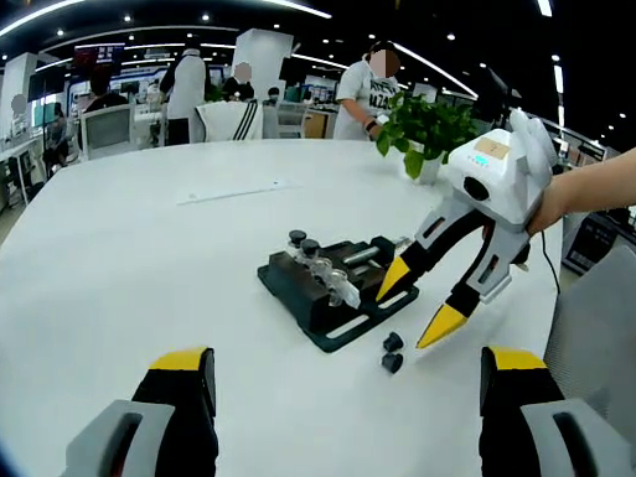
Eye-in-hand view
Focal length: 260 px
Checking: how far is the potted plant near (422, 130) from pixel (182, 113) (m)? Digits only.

1.923

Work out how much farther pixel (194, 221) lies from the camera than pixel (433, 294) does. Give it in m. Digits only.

0.097

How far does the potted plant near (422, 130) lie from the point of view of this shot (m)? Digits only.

0.686

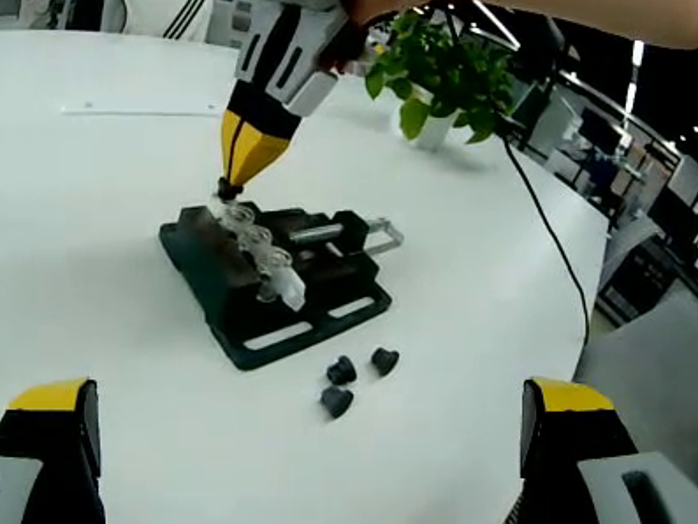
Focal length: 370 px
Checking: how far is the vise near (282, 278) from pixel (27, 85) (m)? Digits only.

0.528

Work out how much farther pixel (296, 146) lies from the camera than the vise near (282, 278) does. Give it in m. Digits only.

0.303

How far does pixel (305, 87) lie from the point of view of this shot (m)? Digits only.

0.184

